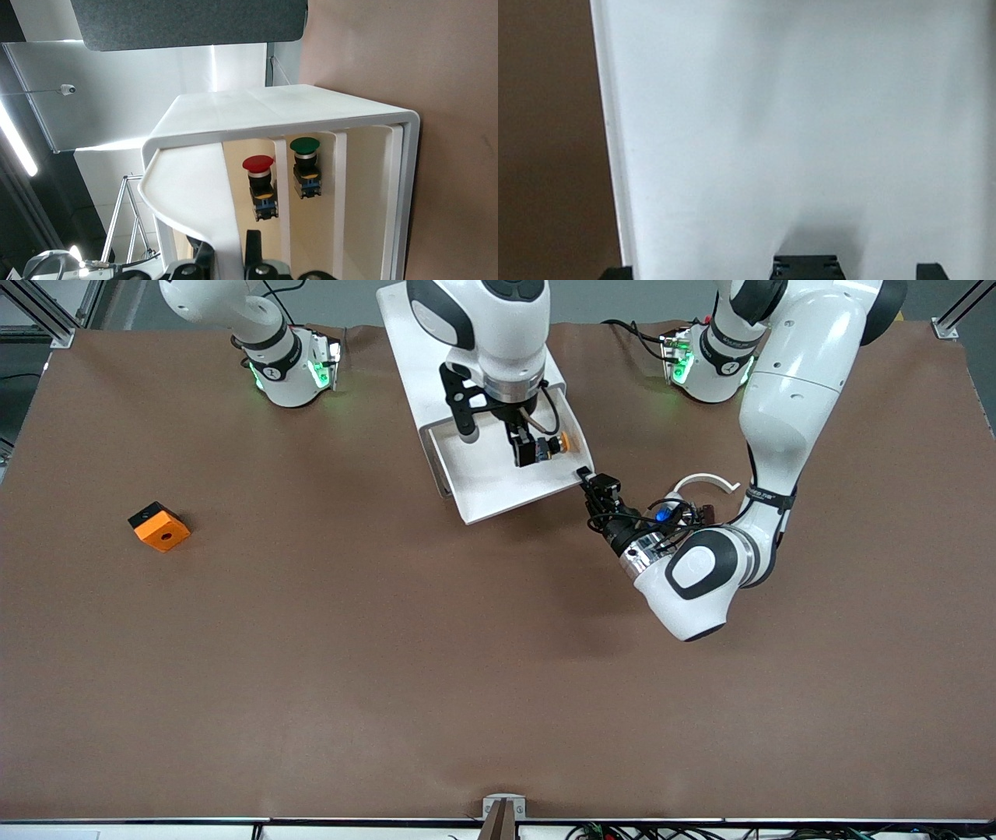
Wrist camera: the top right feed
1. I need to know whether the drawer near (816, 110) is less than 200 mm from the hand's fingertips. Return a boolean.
True
